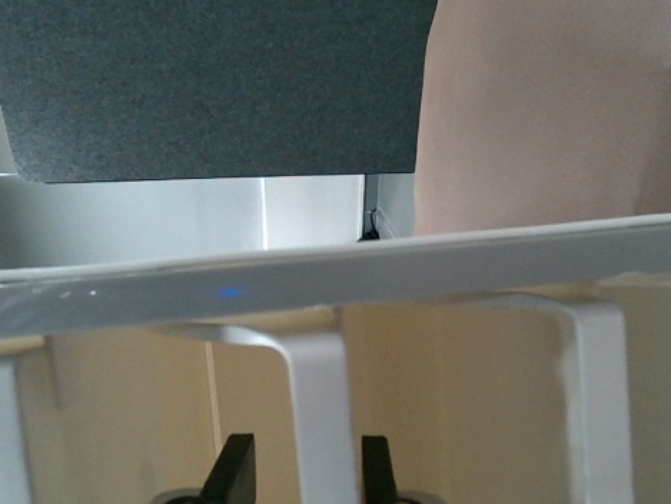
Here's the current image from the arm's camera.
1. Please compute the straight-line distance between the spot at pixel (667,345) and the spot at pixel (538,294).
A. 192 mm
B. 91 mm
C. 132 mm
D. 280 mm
B
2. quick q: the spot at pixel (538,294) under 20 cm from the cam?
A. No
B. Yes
B
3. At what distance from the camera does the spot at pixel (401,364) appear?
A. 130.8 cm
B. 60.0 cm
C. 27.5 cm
C
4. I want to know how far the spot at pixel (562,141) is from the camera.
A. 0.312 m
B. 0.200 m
A
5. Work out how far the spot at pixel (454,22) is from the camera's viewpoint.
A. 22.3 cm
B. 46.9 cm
B
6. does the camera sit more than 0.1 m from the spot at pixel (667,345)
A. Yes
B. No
A
